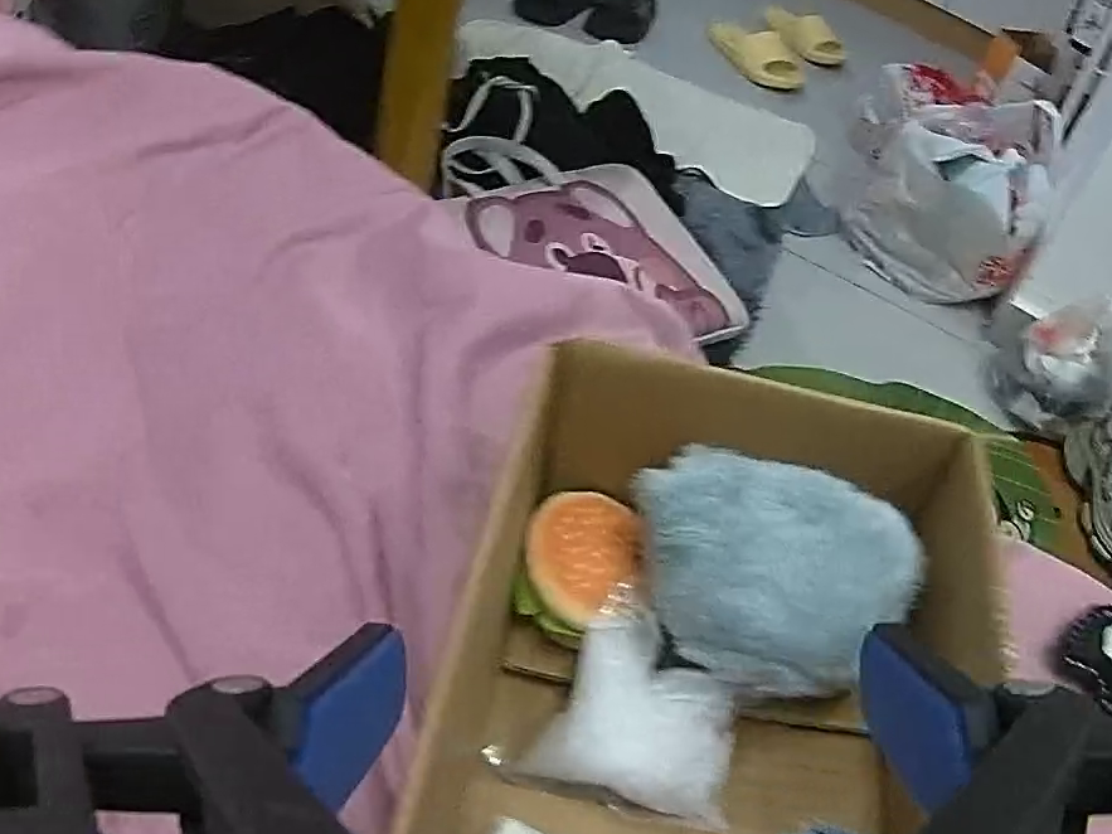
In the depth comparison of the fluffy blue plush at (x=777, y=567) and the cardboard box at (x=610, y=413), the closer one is the fluffy blue plush.
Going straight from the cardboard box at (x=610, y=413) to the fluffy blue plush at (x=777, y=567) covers 0.086 m.
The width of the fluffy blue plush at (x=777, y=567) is 0.088 m.
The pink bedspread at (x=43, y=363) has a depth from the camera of 0.347 m.
